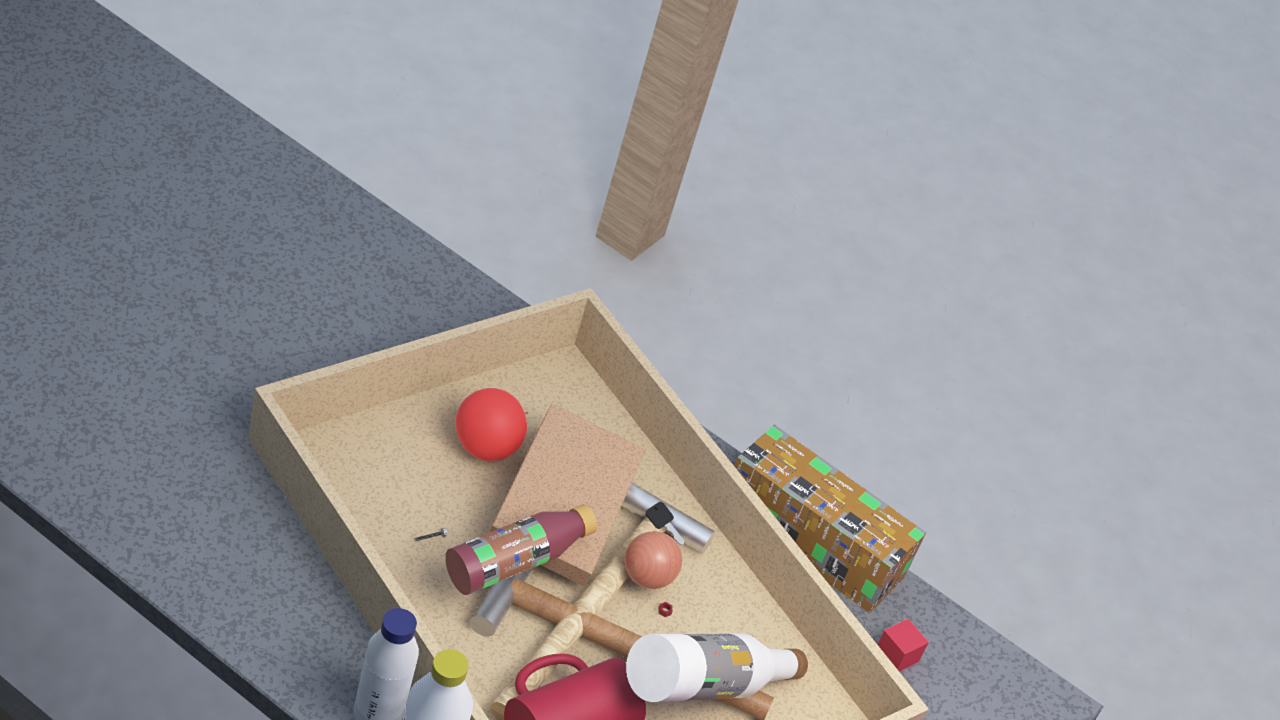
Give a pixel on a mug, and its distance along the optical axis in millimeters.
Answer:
(576,693), 1995 millimeters

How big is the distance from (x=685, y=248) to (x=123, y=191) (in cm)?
171.6

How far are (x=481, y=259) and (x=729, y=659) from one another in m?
1.946

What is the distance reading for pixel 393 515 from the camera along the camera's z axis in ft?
7.172

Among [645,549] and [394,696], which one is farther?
[645,549]

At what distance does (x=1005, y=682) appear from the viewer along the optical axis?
2216mm

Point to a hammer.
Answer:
(605, 587)

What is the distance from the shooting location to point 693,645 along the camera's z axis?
1.982 metres

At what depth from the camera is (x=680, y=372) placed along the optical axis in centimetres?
378.5

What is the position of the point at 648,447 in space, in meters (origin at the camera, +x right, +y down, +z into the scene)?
(0.009, 0.092, 2.328)

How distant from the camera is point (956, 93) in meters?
4.539

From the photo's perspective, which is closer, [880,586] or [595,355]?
[880,586]

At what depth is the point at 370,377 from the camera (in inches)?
88.26

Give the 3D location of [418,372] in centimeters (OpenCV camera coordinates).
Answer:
(-22.9, 1.3, 228.3)

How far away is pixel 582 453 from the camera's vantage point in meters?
2.217

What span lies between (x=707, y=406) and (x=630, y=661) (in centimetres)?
177.3

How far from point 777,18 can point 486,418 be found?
99.60 inches

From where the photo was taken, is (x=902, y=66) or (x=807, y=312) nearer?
(x=807, y=312)

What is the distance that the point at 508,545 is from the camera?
207.3 centimetres
